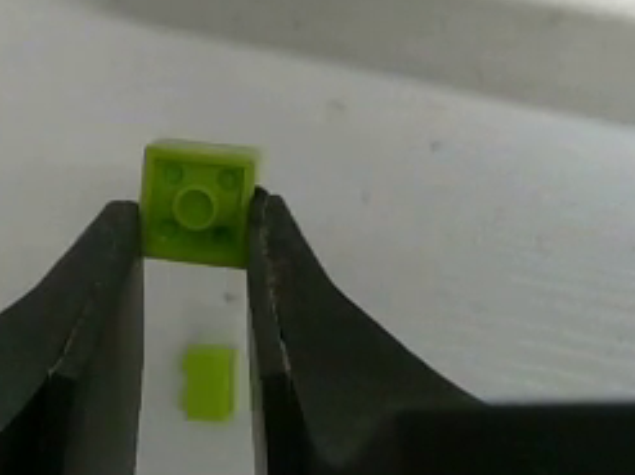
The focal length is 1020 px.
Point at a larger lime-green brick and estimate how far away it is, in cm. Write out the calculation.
Pixel: (196, 183)
Edge pixels: (191, 260), (202, 145)
Apparent span = sqrt((202 - 191)**2 + (260 - 145)**2) = 116 px
Actual span ~ 1.6 cm
Depth = focal length * actual span / apparent span = 1020 * 1.6 / 116 = 14.1 cm
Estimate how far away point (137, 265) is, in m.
0.122
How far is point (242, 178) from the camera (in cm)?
14.1
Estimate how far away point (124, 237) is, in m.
0.125
